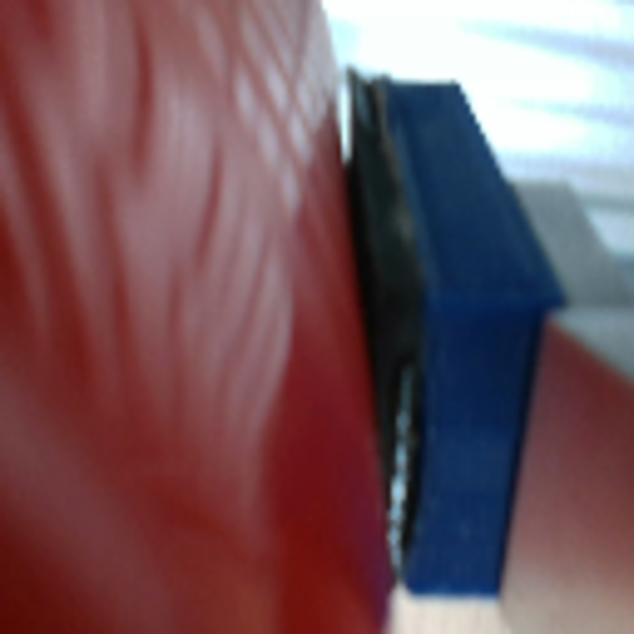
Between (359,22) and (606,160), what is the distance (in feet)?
0.364

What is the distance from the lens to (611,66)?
0.795 ft

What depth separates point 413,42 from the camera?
8.92 inches

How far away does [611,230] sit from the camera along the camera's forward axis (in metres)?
0.258

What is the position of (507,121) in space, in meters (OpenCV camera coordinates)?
(0.074, -0.057, 0.242)

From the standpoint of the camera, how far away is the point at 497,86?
237 mm

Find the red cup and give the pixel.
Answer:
[175,324]

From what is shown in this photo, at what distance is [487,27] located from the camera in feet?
0.755

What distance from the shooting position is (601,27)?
0.780 ft

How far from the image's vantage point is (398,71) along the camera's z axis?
23.0cm

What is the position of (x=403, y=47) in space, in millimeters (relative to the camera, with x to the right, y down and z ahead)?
(32, -74, 226)

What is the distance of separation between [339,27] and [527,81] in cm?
7.6

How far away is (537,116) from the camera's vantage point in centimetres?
24.3
